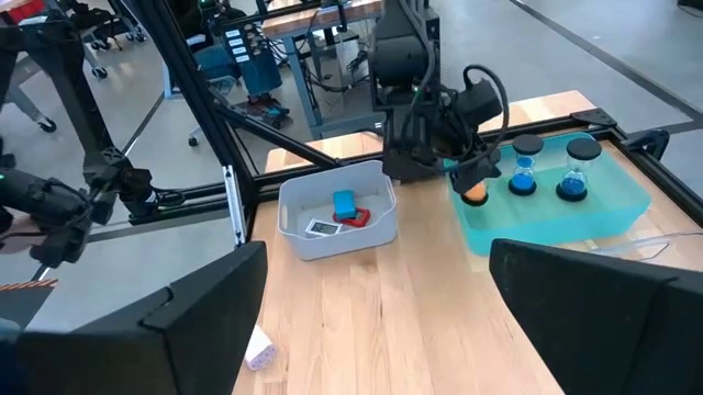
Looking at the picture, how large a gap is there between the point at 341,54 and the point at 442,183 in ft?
8.381

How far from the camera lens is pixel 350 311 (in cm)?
53.2

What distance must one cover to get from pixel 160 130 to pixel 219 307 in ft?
10.659

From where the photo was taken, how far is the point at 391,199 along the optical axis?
0.598 m

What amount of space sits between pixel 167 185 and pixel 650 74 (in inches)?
124.23

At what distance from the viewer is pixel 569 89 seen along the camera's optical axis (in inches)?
89.83

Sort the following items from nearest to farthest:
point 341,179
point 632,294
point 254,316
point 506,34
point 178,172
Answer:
point 632,294 < point 254,316 < point 341,179 < point 178,172 < point 506,34

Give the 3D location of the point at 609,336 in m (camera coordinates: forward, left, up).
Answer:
(0.065, -0.048, -0.026)

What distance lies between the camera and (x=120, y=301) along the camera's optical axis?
5.478 feet

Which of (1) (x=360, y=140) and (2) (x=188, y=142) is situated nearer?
(1) (x=360, y=140)

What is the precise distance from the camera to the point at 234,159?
677 millimetres

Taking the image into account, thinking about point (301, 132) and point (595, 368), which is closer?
point (595, 368)

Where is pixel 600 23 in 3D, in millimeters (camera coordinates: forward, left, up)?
(2834, -2010, 1371)

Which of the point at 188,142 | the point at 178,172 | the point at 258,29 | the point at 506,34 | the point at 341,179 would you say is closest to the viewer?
the point at 341,179

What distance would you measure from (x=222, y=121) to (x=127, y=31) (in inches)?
197.79

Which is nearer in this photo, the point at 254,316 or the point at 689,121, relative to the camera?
the point at 254,316

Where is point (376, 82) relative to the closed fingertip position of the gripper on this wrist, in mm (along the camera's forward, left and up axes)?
(323, -21, 154)

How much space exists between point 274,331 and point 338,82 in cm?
241.2

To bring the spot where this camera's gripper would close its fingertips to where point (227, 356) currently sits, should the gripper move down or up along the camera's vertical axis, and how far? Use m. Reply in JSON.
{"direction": "down", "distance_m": 0.018}

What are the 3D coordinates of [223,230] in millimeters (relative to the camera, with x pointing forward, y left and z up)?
(1885, 670, -194)

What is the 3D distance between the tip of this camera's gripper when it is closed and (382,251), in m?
0.499

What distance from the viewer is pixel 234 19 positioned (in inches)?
72.61

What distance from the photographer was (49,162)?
2.755 meters

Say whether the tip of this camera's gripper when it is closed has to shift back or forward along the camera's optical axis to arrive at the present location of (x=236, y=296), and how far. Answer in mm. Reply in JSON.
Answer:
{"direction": "back", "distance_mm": 24}

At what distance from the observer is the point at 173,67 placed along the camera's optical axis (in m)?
0.557

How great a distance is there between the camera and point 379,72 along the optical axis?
417mm

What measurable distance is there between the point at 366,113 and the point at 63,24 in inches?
70.67
